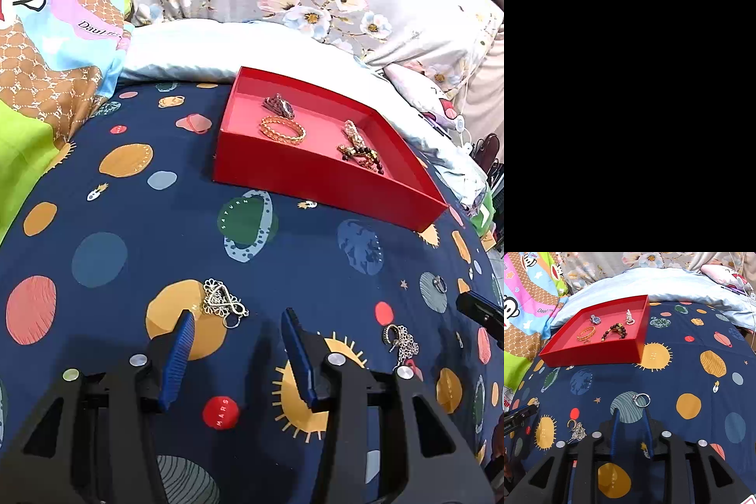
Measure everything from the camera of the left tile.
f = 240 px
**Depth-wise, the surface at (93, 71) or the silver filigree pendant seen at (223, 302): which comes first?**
the silver filigree pendant seen at (223, 302)

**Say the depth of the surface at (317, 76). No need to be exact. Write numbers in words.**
three hundred ninety-seven millimetres

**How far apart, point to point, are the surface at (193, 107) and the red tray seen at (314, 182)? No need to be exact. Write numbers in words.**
one hundred ninety-seven millimetres

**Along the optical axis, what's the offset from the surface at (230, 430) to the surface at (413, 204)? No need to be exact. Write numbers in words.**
ninety-two millimetres

